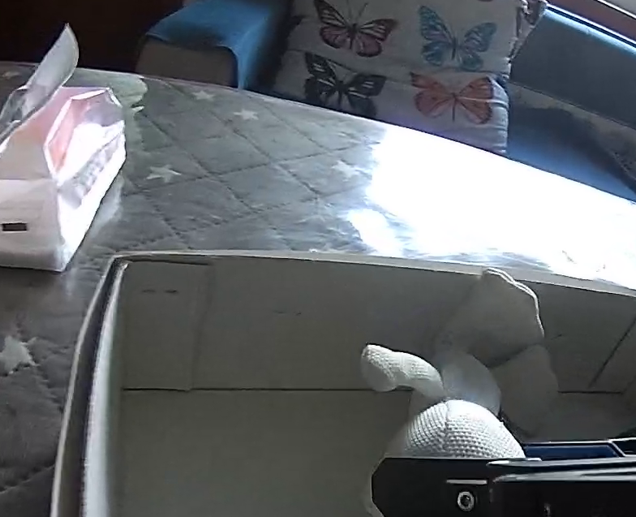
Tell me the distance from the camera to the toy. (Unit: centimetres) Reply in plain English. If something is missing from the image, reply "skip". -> Roughly 16.8 cm from the viewpoint.
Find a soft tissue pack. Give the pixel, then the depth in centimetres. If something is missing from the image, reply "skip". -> column 26, row 187, 26.6 cm
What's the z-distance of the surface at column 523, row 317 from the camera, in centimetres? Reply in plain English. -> Looks like 23.5 cm.
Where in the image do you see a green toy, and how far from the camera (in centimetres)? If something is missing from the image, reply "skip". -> skip
